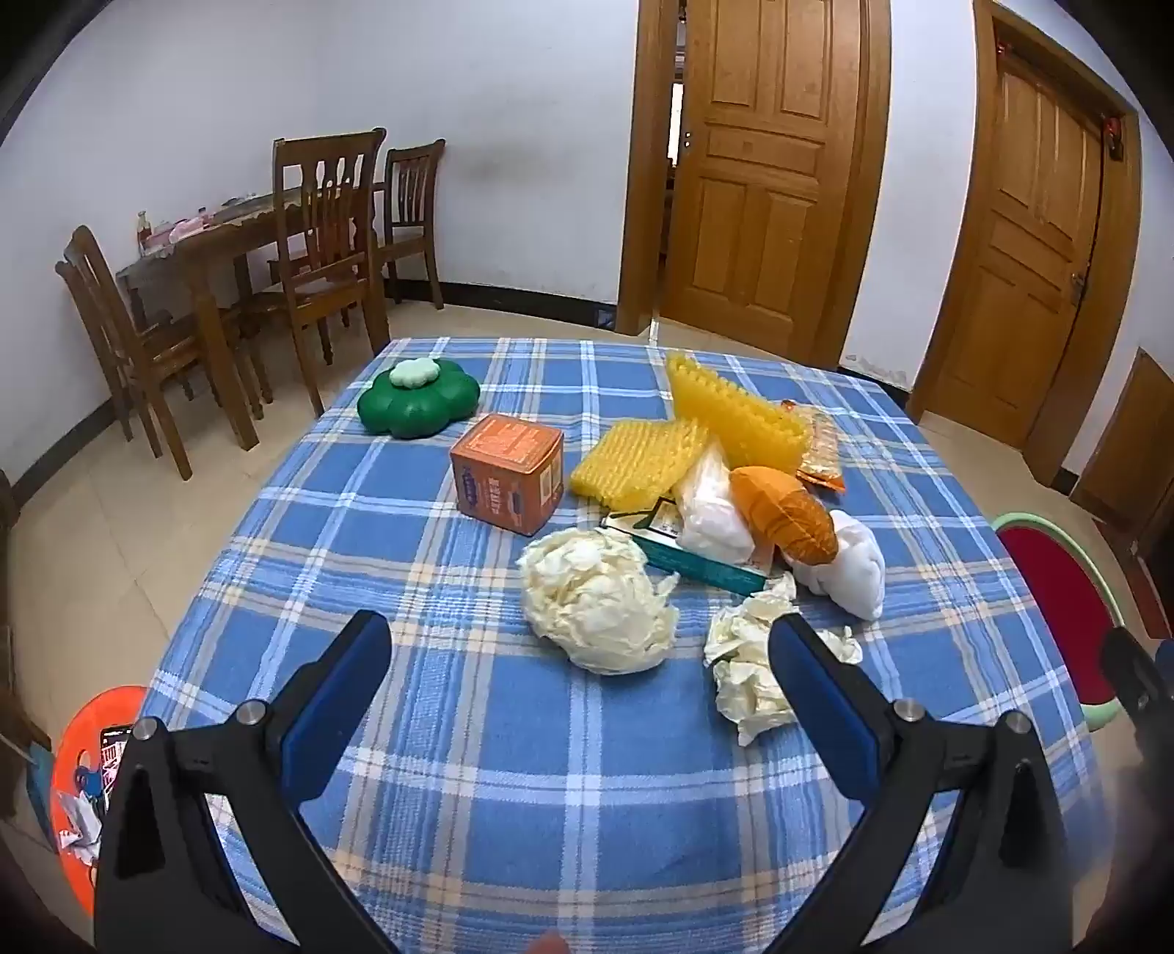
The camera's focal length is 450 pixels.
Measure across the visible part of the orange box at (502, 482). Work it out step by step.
Actual size ~ 6.2 cm
Edge pixels: (489, 524), (524, 419)
Apparent size = sqrt((524 - 489)**2 + (524 - 419)**2) = 111 px
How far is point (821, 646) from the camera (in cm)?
8.2
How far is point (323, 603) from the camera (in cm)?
20.1
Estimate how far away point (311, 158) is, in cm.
82.0
